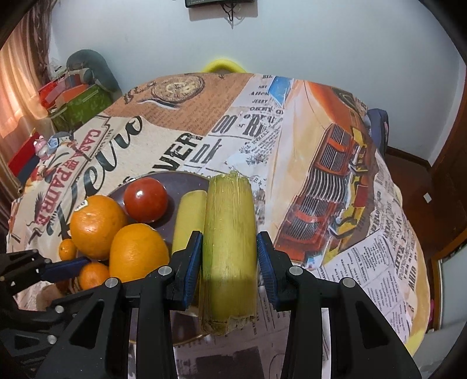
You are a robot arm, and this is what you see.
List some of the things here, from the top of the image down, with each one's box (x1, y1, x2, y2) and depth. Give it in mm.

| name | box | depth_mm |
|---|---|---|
| dark round plate | [108, 171, 209, 345] | 113 |
| yellow-green corn piece | [199, 171, 257, 335] | 87 |
| red tomato | [123, 177, 168, 223] | 164 |
| orange fruit | [70, 195, 128, 260] | 129 |
| orange fruit | [109, 223, 169, 282] | 112 |

